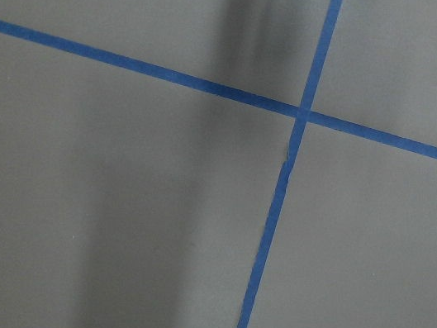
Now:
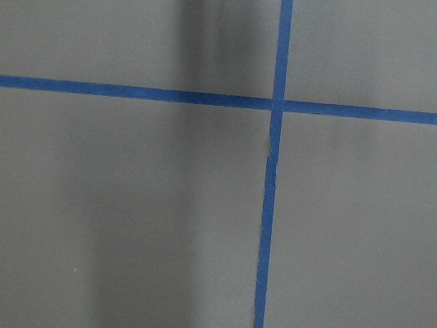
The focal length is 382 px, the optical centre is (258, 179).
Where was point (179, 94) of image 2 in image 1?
[210, 85]
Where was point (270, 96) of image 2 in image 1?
[297, 104]
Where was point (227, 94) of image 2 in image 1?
[256, 94]
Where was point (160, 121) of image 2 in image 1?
[186, 108]
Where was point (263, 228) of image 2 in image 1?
[266, 231]
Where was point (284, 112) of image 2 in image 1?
[308, 123]
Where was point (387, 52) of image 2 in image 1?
[418, 84]
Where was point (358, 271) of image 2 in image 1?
[349, 290]
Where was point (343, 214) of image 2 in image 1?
[345, 232]
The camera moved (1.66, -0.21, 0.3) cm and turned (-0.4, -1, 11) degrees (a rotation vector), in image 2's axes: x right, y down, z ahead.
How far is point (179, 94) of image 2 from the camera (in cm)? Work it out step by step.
Match in image 1: (210, 85)
Lens distortion: small
With the camera's turn undone = (210, 85) rotated by (0.4, 1, -11) degrees = (199, 93)
Disparity in x = 199 - 179 = 20 px
Pixels from centre = 199 - 258 = -59 px
Depth = (focal length · move right - pixels from centre · move ahead) / disparity = (382 · 1.66 - (-59) · 0.3) / 20 = (634.12 - (-17.7)) / 20 = 651.82 / 20 = 32.6 cm
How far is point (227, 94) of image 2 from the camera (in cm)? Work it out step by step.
Match in image 1: (256, 94)
Lens distortion: small
With the camera's turn undone = (256, 94) rotated by (0.4, 1, -11) degrees = (246, 93)
Disparity in x = 246 - 227 = 19 px
Pixels from centre = 246 - 258 = -12 px
Depth = (focal length · move right - pixels from centre · move ahead) / disparity = (382 · 1.66 - (-12) · 0.3) / 19 = (634.12 - (-3.6)) / 19 = 637.72 / 19 = 33.6 cm
